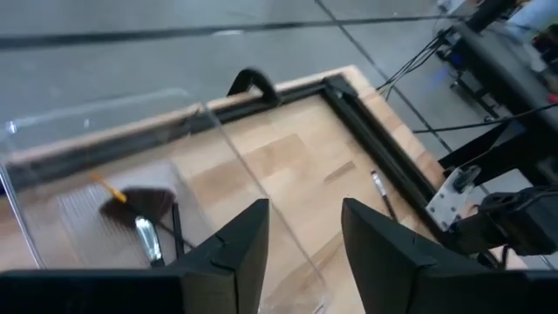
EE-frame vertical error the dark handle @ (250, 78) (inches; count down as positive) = -1.0
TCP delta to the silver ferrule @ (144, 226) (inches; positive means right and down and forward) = [-5.7, +3.9, +5.5]
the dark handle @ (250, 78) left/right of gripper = left
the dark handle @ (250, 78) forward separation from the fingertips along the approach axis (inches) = 14.3
